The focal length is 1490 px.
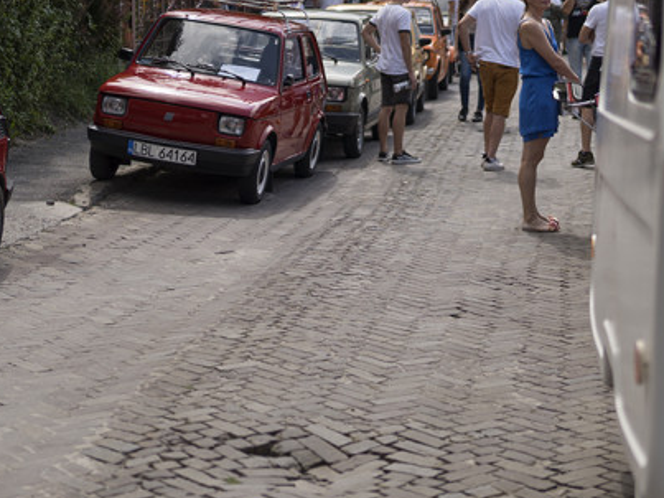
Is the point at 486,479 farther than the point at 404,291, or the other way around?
the point at 404,291

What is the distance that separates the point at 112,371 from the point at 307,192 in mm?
7526

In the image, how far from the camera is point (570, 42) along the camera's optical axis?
21.7 metres

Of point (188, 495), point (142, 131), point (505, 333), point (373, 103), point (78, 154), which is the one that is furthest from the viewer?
point (373, 103)

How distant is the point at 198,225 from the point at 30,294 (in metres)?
3.17

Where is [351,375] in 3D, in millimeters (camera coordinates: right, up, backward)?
(98, -628, -7534)

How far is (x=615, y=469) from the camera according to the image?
6183 mm

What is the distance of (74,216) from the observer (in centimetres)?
1269

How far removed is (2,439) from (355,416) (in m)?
1.55

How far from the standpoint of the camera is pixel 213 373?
7.51 m

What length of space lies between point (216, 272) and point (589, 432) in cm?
425

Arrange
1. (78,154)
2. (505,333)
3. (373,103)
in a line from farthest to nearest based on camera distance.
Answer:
(373,103)
(78,154)
(505,333)

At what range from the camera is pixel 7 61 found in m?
16.5

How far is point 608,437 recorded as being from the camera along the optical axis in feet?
21.7

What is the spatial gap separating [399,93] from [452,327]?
26.9 ft

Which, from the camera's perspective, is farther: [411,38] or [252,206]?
[411,38]

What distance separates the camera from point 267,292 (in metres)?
9.65

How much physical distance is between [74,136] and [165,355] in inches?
399

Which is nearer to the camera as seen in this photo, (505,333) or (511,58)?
(505,333)

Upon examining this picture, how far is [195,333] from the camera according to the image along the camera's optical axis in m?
8.44

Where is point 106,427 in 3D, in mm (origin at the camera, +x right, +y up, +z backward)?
(-984, -776, -6565)

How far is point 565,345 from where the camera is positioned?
8364 mm

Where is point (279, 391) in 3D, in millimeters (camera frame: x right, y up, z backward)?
(-251, -675, -7167)
